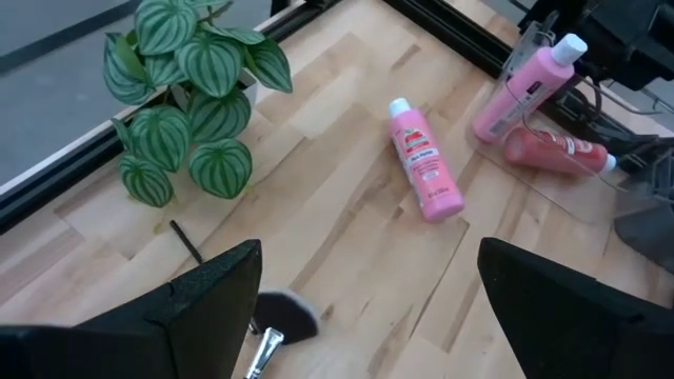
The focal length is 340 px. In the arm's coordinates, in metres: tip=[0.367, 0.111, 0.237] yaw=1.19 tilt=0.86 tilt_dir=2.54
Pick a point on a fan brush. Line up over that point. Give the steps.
Fan brush: at (279, 320)
Where the gripper would land: (289, 329)
Gap right in the image ≈ -0.009 m
Gap up in the image ≈ 0.007 m
Image right, in the arm's axes = (cos(yaw), sin(yaw)) = (cos(1.19), sin(1.19)) = (0.372, 0.928)
Image up, in the arm's axes = (-sin(yaw), cos(yaw)) = (-0.928, 0.372)
Move = gap right × image right + gap up × image up = -0.009 × (0.372, 0.928) + 0.007 × (-0.928, 0.372) = (-0.010, -0.006) m
Target = tip + move = (0.367, 0.111) + (-0.010, -0.006) = (0.357, 0.105) m
Distance to move = √((-0.010)² + (-0.006)²) = 0.012 m
Lined up already (within 0.02 m)? 0.012 < 0.02, so yes
